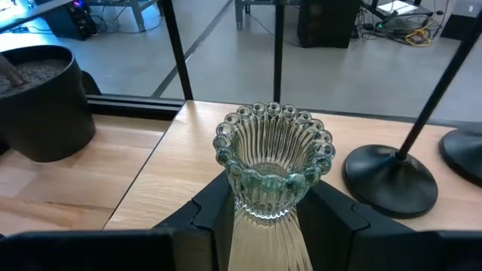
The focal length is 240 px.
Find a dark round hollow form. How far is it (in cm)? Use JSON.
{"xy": [47, 127], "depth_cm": 26.3}
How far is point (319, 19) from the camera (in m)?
2.175
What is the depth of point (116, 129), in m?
0.331
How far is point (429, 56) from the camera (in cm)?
217.0
